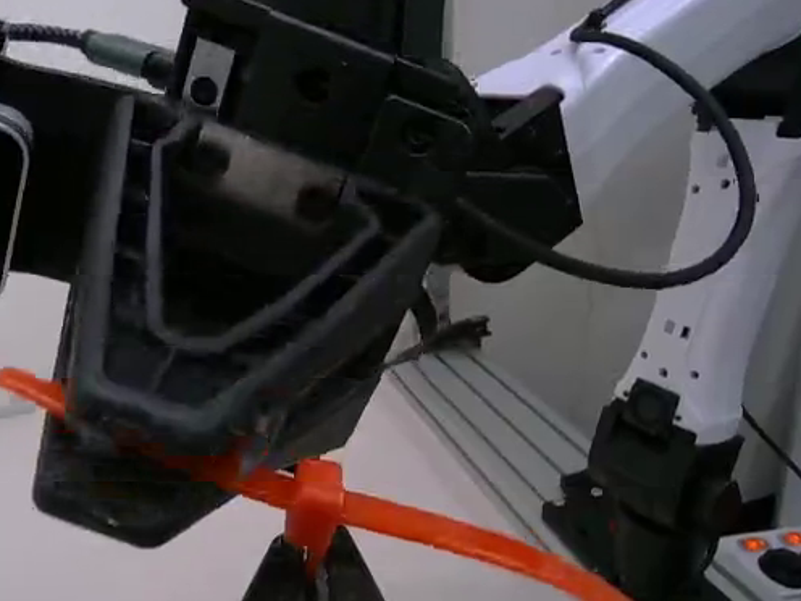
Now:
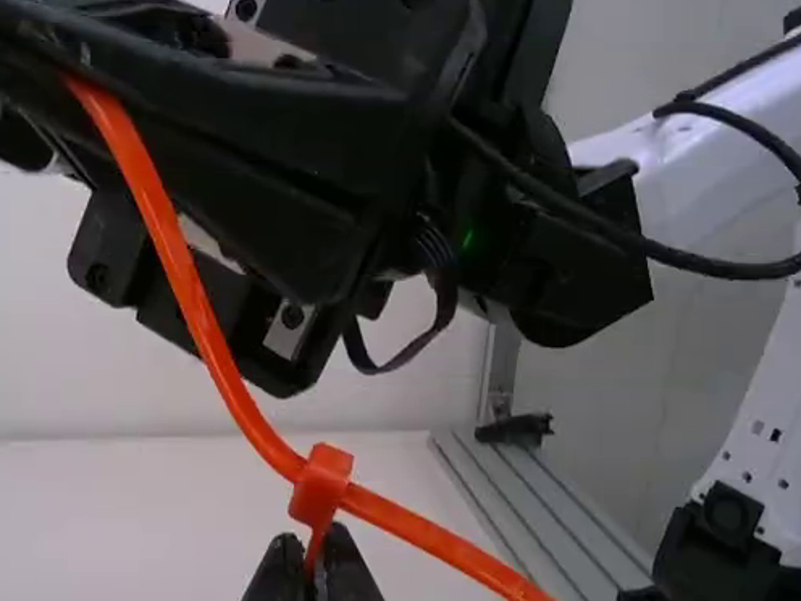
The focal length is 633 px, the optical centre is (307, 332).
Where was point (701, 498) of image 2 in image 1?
[625, 395]
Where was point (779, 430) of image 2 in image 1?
[688, 327]
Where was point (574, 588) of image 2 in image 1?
[522, 480]
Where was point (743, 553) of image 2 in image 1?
[664, 439]
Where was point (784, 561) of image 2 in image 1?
[698, 441]
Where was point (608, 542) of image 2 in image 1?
[549, 431]
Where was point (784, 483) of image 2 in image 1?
[695, 374]
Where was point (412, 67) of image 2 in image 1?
moved
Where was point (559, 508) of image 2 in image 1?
[503, 406]
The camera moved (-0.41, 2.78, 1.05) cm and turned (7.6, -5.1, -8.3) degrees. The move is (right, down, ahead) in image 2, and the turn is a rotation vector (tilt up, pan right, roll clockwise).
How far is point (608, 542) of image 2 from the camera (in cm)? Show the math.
Same point in image 1: (549, 431)
Lens distortion: small
Without the rotation = (549, 431) rotated by (-7.6, 5.1, 8.3) degrees = (601, 566)
Shift in y = 566 - 542 = 24 px
Pixels from centre = 566 - 332 = 234 px
Depth = (focal length × move down - pixels from centre × move ahead) / shift = (633 × 2.78 - 234 × 1.05) / 24 = (1759.74 - 245.7) / 24 = 1514.04 / 24 = 63.1 cm
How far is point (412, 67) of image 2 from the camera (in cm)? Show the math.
Same point in image 1: it moved, so can't triangulate
Depth ≈ 13.1 cm
